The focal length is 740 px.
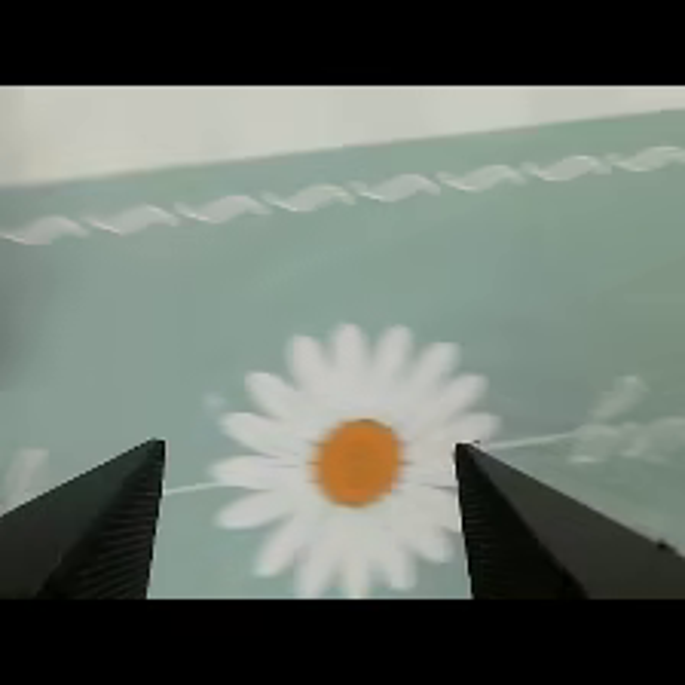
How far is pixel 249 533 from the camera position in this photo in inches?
12.36

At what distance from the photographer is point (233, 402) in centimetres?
30.7

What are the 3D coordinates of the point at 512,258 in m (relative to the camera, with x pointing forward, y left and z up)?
(0.312, -0.082, 0.041)

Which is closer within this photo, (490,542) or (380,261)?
(490,542)

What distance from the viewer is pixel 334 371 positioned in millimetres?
310

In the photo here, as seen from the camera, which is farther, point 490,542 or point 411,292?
point 411,292

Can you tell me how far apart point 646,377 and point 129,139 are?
243mm

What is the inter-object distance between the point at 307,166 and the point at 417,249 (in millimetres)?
57

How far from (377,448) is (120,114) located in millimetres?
172

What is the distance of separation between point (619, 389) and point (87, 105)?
25.4cm

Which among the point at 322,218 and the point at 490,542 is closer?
the point at 490,542

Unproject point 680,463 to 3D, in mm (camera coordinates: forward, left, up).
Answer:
(336, -165, -50)

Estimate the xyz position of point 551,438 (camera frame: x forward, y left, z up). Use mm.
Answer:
(326, -103, -37)

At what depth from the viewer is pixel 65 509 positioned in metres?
0.091

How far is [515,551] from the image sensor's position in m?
0.093

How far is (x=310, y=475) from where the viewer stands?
0.314m

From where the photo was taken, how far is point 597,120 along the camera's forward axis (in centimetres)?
30.6

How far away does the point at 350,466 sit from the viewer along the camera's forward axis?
316mm

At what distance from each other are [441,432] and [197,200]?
0.142 metres

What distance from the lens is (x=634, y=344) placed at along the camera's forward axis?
0.324 m

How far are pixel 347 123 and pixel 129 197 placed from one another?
92mm
